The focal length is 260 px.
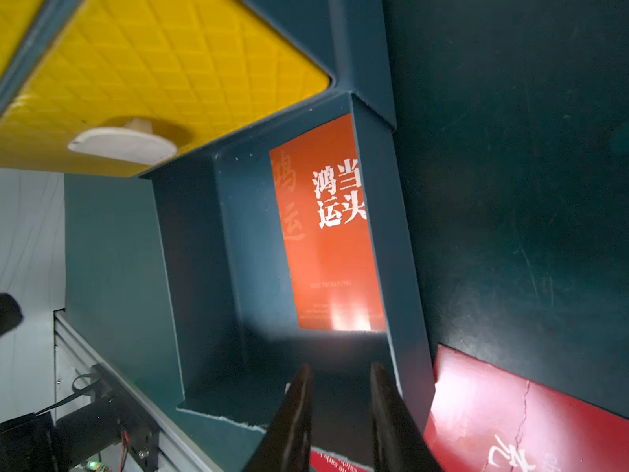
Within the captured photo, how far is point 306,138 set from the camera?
0.681ft

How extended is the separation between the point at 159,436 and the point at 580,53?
0.53m

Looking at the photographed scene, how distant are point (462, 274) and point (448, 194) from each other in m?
0.05

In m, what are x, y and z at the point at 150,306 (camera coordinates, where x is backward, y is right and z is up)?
(-0.374, -0.220, -0.088)

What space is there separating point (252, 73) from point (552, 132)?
14.9 centimetres

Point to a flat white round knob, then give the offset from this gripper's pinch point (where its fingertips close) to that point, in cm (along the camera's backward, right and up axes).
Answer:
[122, 144], offset (-2.7, -9.2, 8.7)

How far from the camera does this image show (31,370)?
589 mm

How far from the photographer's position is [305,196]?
212 mm

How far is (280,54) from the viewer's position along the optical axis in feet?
0.28

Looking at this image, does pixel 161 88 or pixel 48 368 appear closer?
pixel 161 88

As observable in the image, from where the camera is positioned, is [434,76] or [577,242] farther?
[434,76]

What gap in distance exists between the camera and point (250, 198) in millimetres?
249

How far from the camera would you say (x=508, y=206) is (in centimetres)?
14.0

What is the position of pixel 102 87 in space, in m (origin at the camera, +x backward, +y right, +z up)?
(-0.093, -0.071, 0.047)

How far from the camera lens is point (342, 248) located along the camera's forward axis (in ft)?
0.65

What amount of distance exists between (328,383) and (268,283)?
9.3 cm

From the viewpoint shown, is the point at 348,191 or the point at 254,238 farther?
the point at 254,238

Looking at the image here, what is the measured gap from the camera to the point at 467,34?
146 mm
